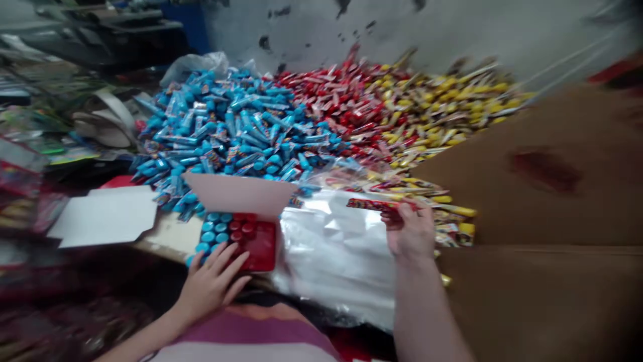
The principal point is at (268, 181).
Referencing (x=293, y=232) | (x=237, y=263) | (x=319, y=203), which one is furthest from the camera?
(x=319, y=203)

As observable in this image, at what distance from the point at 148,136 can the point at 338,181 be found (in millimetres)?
644

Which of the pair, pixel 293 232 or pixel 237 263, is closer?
pixel 237 263

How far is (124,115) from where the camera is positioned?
431 millimetres

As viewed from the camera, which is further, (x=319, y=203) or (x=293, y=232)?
(x=319, y=203)

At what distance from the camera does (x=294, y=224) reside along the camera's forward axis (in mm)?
445

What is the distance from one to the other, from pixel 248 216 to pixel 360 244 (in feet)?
1.008

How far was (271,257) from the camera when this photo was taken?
0.387 m

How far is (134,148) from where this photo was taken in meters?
0.491

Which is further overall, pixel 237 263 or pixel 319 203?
pixel 319 203

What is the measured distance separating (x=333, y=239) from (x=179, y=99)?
0.695 meters

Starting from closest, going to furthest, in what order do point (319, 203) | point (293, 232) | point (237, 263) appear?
point (237, 263)
point (293, 232)
point (319, 203)

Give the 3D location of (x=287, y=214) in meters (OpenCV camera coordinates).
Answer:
(0.057, 0.131, 0.463)

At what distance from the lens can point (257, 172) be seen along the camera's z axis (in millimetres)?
491

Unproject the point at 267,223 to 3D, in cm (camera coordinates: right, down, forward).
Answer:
(0.0, 15.8, 44.5)

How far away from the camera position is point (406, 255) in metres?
0.256

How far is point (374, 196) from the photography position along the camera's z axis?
491mm

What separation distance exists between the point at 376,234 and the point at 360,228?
0.043m

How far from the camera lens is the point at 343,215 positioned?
0.446 m

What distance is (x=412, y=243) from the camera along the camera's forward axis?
248 millimetres

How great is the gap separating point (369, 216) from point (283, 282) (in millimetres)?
318

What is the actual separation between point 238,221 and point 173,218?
0.726 feet

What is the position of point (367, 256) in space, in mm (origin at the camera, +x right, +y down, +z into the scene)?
(248, 248, 391)
